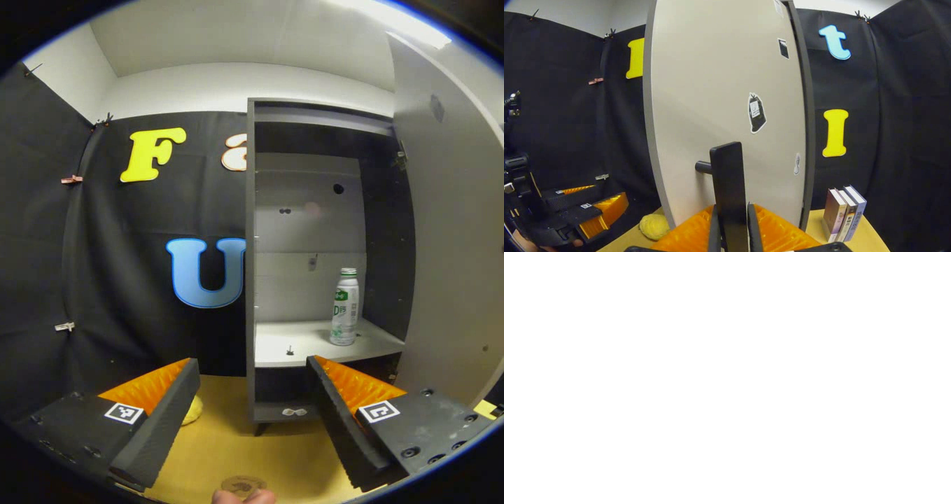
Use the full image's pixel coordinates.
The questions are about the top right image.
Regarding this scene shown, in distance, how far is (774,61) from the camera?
0.943 feet

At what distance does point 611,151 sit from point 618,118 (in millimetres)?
200

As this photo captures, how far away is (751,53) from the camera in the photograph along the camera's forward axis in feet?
0.76

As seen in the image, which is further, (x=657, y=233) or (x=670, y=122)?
(x=657, y=233)

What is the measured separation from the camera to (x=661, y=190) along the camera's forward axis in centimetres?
12.7

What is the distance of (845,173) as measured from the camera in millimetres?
993

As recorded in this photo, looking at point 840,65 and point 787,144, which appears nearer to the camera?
point 787,144

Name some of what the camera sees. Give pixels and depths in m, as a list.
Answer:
- yellow plush toy (654,225): 0.641 m

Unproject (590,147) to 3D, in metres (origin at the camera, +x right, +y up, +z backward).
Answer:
(-0.738, -0.134, -0.777)

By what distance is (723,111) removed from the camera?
0.591ft

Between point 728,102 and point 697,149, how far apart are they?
6.8cm

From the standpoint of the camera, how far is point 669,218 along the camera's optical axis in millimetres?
129

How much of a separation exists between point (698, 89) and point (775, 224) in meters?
0.14

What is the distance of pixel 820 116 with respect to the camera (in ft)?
3.27

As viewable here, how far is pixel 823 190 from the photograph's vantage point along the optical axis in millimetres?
1032

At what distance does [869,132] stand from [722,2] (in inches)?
47.88

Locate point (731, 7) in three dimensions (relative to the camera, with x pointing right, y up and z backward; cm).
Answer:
(0.4, 18.0, -19.8)

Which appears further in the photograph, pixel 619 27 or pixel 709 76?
pixel 619 27
